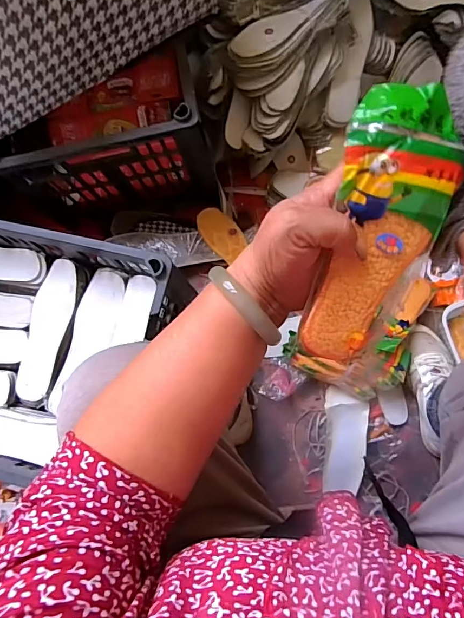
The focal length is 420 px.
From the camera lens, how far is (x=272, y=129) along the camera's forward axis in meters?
0.773

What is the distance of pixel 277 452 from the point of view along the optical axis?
0.788 metres

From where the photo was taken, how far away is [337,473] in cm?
74.1

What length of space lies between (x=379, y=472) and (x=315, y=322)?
56.9 cm

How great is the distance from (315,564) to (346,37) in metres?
0.857

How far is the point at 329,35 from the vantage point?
0.776m

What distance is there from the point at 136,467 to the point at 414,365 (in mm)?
604

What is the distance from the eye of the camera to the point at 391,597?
0.236 m

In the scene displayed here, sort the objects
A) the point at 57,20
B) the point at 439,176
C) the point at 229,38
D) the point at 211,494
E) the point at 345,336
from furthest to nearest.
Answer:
the point at 229,38
the point at 57,20
the point at 211,494
the point at 345,336
the point at 439,176

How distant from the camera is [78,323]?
0.676 meters

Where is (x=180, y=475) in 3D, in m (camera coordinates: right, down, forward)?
(-0.037, 0.120, 0.295)

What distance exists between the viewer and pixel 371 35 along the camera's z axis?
79.2 centimetres

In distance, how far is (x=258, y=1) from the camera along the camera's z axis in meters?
0.743

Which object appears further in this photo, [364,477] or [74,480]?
[364,477]

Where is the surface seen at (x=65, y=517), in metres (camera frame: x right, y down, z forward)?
(-0.101, 0.127, 0.251)

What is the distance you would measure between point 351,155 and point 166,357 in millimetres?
179

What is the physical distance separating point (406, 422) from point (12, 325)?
28.26 inches

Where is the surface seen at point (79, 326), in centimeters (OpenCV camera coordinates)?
(-24.2, 3.0, 67.6)

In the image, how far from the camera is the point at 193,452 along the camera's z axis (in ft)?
0.974

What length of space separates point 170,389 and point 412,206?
0.653 feet

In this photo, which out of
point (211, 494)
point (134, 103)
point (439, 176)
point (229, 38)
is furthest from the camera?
point (134, 103)

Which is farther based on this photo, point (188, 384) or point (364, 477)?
point (364, 477)

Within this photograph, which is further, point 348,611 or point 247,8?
point 247,8
